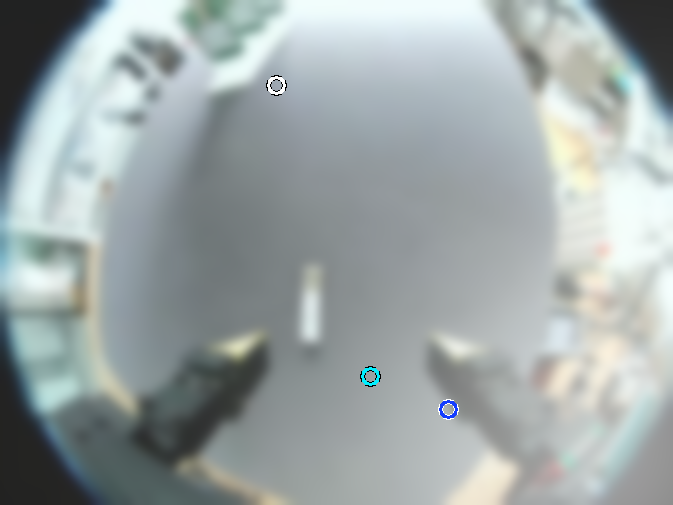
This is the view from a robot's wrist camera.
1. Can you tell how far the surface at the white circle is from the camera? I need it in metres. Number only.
0.194
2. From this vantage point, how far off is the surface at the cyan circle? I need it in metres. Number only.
0.153
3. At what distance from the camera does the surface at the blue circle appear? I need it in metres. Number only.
0.142
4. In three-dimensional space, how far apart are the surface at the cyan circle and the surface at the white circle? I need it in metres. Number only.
0.315
